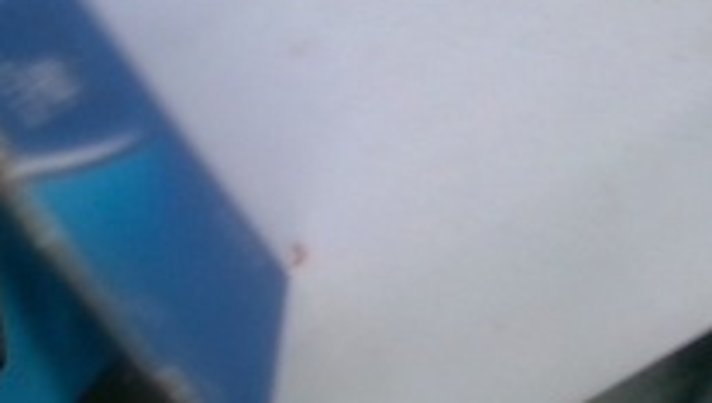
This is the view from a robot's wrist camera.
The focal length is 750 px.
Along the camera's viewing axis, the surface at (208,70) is 32.3 cm out.
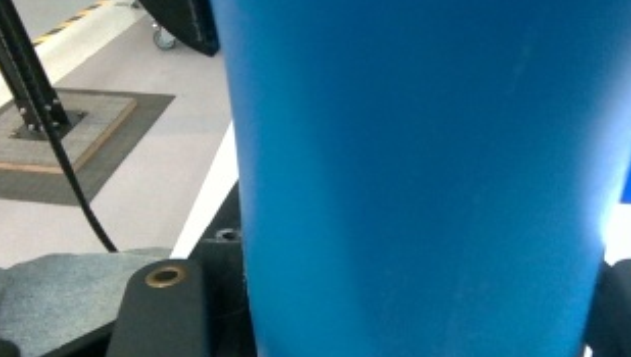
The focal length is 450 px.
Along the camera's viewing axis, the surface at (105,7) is 254.7 cm out.
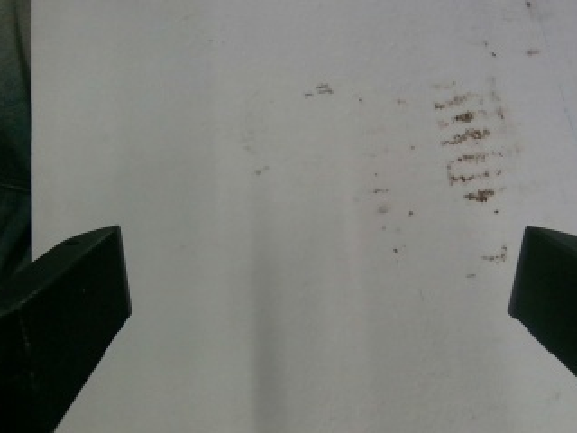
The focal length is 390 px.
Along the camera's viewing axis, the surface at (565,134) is 22.2 cm out.
